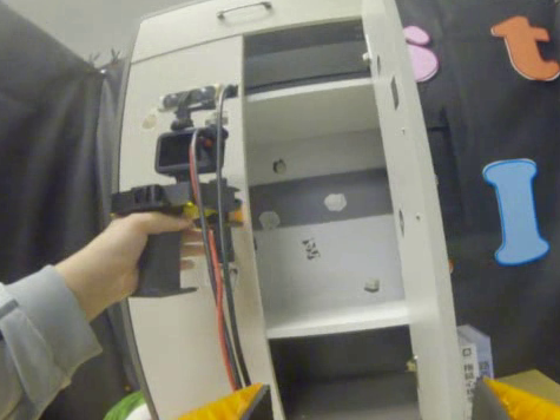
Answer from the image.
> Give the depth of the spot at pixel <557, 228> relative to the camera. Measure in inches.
Somewhere near 30.4 inches.
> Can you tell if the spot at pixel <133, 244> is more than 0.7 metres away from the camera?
No
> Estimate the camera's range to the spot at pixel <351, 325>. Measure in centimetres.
I'd estimate 53.1 centimetres.
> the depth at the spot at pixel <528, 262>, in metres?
Approximately 0.794 metres.
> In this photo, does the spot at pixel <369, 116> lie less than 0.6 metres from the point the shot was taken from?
No
